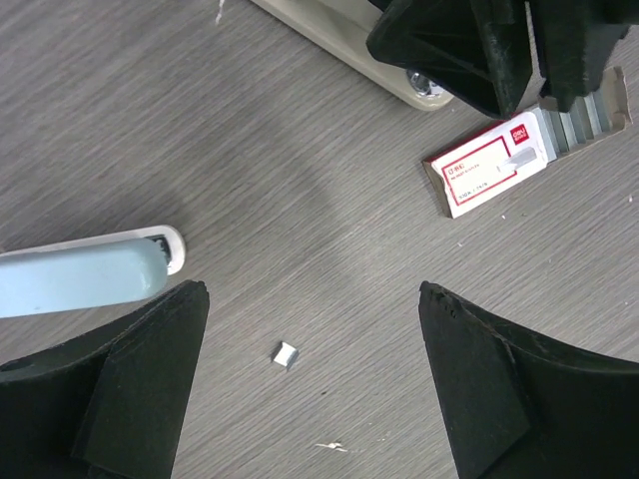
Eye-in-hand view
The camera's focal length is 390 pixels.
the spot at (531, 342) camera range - 86 mm
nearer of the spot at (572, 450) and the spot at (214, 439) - the spot at (572, 450)
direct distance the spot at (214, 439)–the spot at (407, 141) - 235 mm
